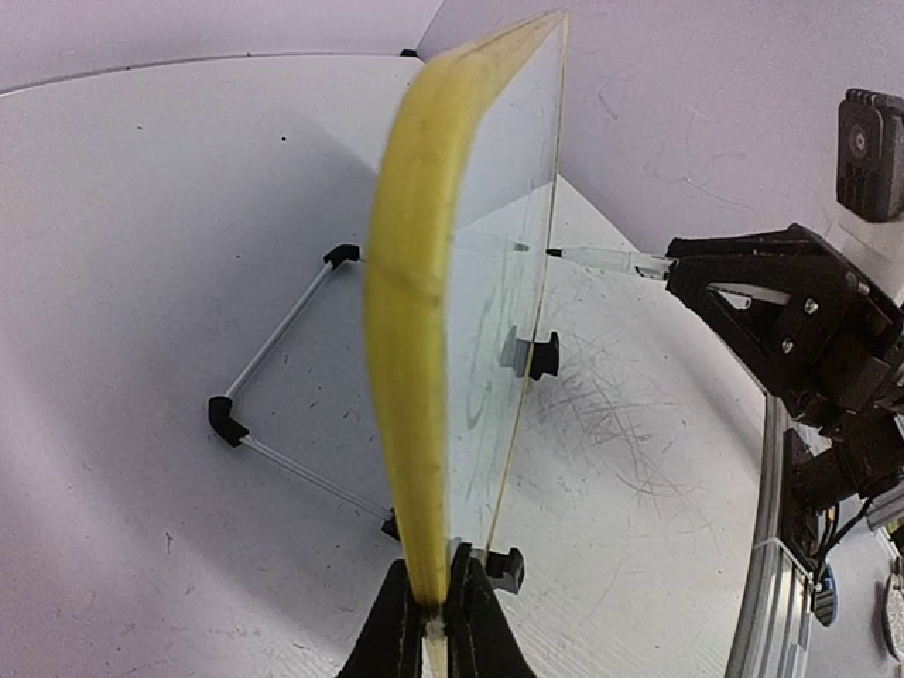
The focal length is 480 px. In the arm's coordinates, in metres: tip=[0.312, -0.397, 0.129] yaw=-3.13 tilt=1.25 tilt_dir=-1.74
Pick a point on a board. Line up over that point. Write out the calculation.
Board: pixel (424, 283)
Going straight down, the gripper lands at: (303, 628)
Offset right in the image ≈ -0.038 m (measured in the arm's xy plane; from this camera angle, the point appears right of the landing spot)
Offset up in the image ≈ 0.002 m
Image right, in the arm's axes = (cos(yaw), sin(yaw)) = (cos(-3.13), sin(-3.13)) = (-1.000, -0.012)
Image up, in the arm's axes = (-sin(yaw), cos(yaw)) = (0.012, -1.000)
Move = offset right * image right + offset up * image up = -0.038 * (-1.000, -0.012) + 0.002 * (0.012, -1.000) = (0.038, -0.002) m
Target = tip + move = (0.312, -0.397) + (0.038, -0.002) = (0.350, -0.399) m
Distance to move = sqrt(0.038^2 + (-0.002)^2) = 0.038 m
Lined up before moving (within 0.02 m)? 0.038 >= 0.02, so no
